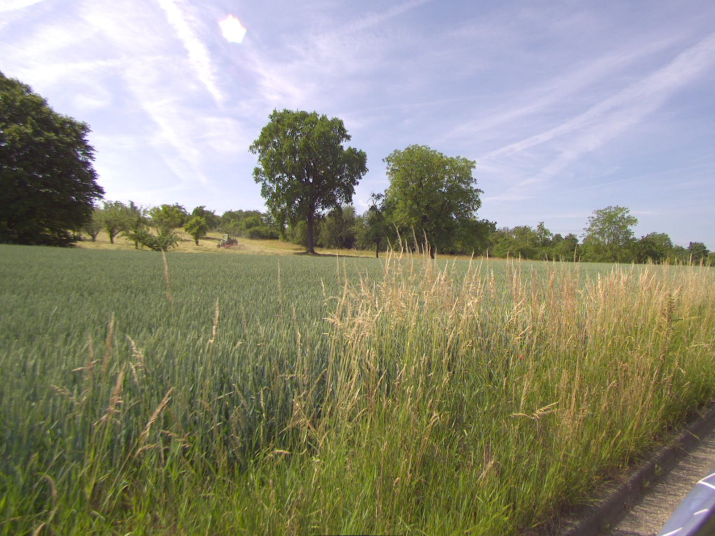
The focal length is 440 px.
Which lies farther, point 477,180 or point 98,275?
point 477,180

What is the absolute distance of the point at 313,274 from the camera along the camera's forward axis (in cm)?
1160

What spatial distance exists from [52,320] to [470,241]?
5703 cm

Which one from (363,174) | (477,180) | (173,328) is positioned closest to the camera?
(173,328)

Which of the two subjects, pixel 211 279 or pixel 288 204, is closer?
pixel 211 279

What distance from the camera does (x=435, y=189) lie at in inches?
2179

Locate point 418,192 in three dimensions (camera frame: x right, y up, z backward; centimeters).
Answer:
(788, 933, -5677)

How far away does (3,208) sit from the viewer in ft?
103

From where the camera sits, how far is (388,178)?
200 feet

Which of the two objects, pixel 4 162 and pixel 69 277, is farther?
pixel 4 162

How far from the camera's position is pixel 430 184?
54.8 m

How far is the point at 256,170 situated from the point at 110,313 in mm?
61578

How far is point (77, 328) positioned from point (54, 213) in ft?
117

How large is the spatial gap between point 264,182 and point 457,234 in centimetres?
2786

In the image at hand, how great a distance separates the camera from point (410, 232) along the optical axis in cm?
5563

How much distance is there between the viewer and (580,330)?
16.9ft

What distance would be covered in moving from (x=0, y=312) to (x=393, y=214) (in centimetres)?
5381

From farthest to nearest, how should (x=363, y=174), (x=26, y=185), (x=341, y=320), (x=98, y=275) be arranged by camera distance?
1. (x=363, y=174)
2. (x=26, y=185)
3. (x=98, y=275)
4. (x=341, y=320)

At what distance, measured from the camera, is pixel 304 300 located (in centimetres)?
583

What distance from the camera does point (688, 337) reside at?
17.0 ft

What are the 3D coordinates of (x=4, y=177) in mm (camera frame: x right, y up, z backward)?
(-24015, 5902, -30100)

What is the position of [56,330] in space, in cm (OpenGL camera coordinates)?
(-227, -45, -335)

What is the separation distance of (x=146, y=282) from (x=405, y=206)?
49.7 metres
